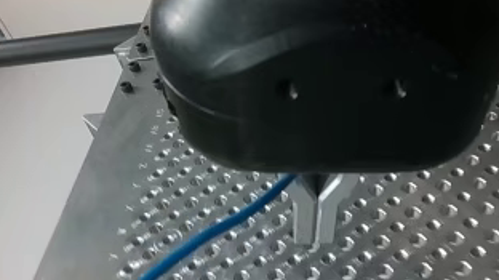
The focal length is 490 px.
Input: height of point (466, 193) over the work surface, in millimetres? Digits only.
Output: 0
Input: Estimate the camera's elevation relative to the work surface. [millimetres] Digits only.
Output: 232
